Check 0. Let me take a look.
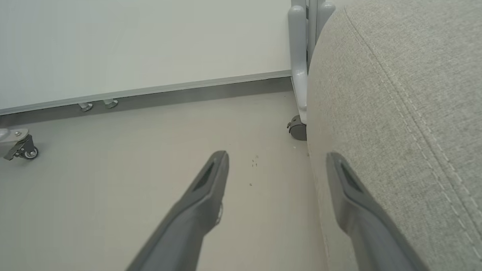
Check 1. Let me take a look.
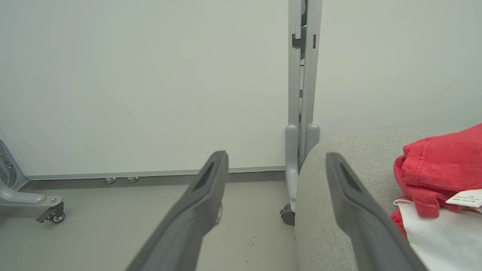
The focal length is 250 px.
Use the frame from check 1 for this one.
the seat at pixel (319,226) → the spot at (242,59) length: 492 millimeters
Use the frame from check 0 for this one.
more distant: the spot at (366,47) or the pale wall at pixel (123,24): The pale wall at pixel (123,24)
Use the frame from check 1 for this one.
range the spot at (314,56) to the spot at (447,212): 532 millimeters
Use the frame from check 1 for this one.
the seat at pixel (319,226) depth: 341 millimeters
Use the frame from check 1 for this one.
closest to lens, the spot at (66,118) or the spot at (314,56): The spot at (314,56)
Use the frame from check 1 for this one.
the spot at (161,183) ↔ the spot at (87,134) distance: 293 millimeters
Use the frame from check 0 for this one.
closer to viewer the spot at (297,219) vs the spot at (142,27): The spot at (297,219)
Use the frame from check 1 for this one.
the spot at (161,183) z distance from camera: 943 millimeters
